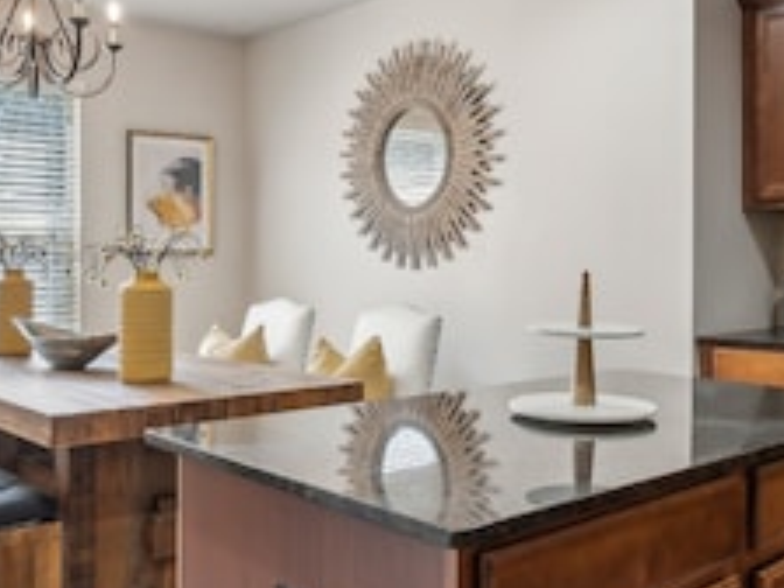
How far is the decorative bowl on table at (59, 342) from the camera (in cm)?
322.7
